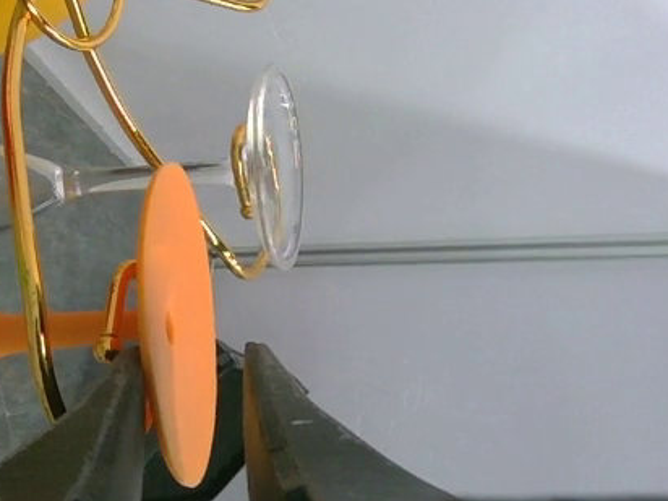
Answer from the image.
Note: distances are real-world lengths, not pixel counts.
The distance separating pixel (260,365) and pixel (281,190) is roughly 13.9 cm.
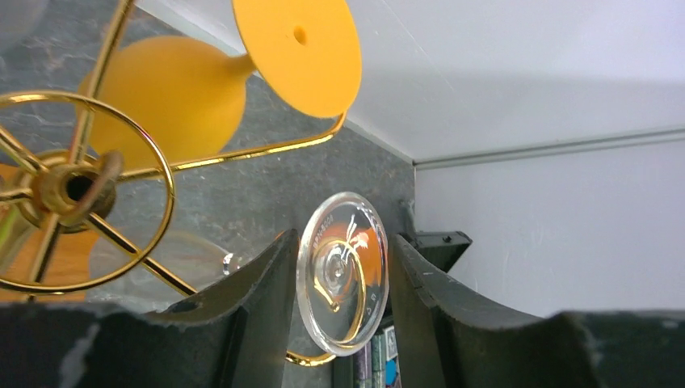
The distance separating pixel (216,333) and pixel (521,84) is roughly 69.7 cm.
